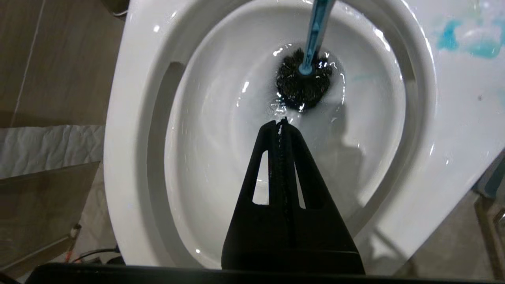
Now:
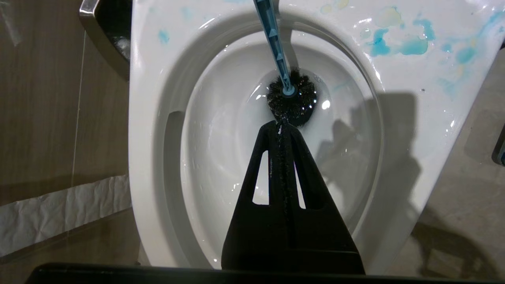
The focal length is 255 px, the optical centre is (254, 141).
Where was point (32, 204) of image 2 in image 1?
out of view
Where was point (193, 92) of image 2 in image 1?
[201, 45]
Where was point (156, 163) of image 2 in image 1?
[144, 119]
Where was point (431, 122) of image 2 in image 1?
[477, 134]
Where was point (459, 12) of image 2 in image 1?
out of view
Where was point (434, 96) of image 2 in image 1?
[488, 108]
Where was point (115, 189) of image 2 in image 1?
[69, 139]
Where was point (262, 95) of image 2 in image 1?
[273, 68]
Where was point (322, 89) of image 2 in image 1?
[339, 77]
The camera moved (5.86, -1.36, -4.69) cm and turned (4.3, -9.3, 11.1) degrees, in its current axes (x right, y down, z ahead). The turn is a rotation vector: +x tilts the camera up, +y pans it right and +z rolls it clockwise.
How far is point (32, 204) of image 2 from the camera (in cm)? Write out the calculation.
In image 1: out of view, so can't triangulate
Estimated depth ≈ 47.0 cm
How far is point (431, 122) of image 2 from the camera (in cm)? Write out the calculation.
In image 1: (477, 134)
Lens distortion: small
Without the rotation = (477, 134) rotated by (-4.3, 9.3, -11.1) degrees = (556, 99)
Parallax in x = 556 − 431 = 125 px
Pixels from centre = 556 − 254 = 302 px
Depth = (focal length × move right − pixels from centre × move ahead) / parallax = (255 × 5.86 − 302 × (-4.69)) / 125 = (1494.3 − (-1416.38)) / 125 = 2910.68 / 125 = 23.3 cm
